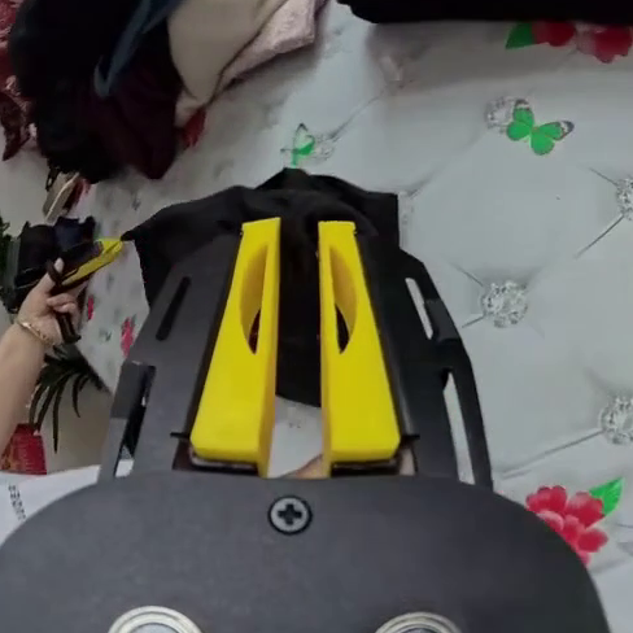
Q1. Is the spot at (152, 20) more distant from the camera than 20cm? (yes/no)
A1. Yes

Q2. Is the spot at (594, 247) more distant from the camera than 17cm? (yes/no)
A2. Yes

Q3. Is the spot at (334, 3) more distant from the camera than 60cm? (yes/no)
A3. No

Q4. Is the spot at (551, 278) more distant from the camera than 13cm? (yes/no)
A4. Yes

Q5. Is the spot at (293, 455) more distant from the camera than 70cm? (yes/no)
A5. No

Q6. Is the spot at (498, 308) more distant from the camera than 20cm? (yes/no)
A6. Yes

